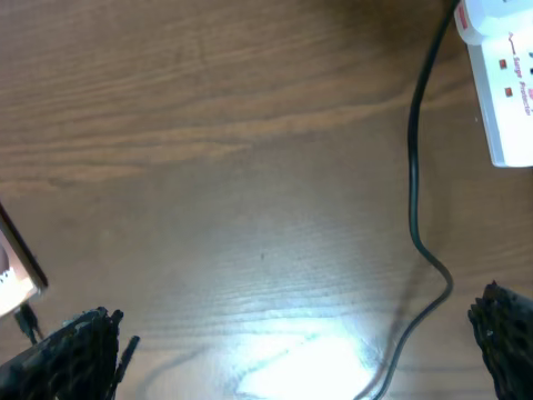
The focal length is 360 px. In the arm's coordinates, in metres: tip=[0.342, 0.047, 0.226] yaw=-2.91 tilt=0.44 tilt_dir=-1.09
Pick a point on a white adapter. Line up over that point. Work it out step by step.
White adapter: pixel (522, 66)
Spot straight below the gripper: (313, 236)
Error right in the picture ~ 0.162 m
Error up in the picture ~ 0.138 m
Picture right, in the arm's axes = (cos(yaw), sin(yaw)) = (cos(-2.91), sin(-2.91)) = (-0.973, -0.230)
Picture up, in the arm's axes = (-sin(yaw), cos(yaw)) = (0.230, -0.973)
Move = error right * picture right + error up * picture up = 0.162 * (-0.973, -0.230) + 0.138 * (0.230, -0.973) = (-0.126, -0.172) m
New position = tip + move = (0.342, 0.047) + (-0.126, -0.172) = (0.216, -0.125) m
Length of the move = sqrt((-0.126)**2 + (-0.172)**2) = 0.213 m
Lined up before moving (within 0.02 m)? 0.213 >= 0.02, so no
